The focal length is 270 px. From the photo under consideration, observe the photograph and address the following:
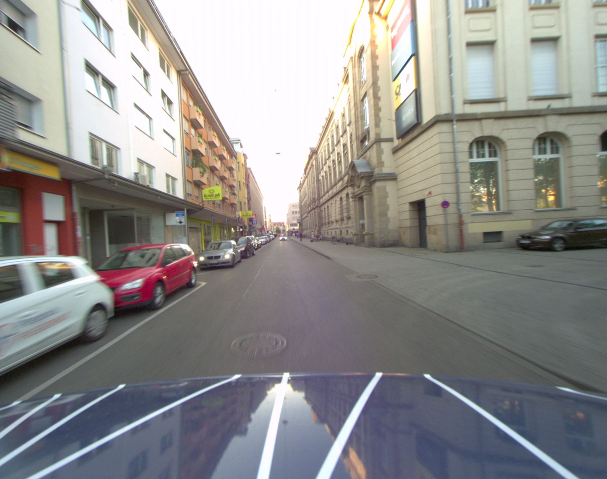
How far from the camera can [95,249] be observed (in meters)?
13.6

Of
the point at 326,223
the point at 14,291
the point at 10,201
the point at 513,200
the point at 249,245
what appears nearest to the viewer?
the point at 14,291

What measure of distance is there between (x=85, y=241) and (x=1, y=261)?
4.58 m

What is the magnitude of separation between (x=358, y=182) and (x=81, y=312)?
73.7 feet

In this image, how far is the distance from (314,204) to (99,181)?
48.7 metres

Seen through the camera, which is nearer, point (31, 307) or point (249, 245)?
point (31, 307)

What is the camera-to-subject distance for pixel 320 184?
172 ft

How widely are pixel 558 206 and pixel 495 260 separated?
7813mm

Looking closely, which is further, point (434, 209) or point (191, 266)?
point (434, 209)

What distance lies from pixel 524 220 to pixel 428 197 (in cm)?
485

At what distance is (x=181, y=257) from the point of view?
826 centimetres

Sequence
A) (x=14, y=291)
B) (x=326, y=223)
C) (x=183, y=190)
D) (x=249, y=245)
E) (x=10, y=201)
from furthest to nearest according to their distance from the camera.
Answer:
(x=326, y=223) → (x=183, y=190) → (x=249, y=245) → (x=10, y=201) → (x=14, y=291)

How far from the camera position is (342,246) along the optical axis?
26688 mm

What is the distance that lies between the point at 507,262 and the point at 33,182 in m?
17.0

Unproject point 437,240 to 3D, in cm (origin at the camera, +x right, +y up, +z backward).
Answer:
(734, -6, -1558)

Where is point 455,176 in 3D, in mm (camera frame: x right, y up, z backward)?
(7899, 3318, -14870)

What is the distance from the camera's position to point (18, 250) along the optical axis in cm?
752

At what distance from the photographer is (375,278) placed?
31.2ft

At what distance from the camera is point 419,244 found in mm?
18833

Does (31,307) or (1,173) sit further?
(1,173)

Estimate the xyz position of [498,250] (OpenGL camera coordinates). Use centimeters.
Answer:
(1022, -55, -1513)

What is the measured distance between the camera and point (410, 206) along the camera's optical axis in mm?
18792

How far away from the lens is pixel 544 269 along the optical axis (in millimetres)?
9677
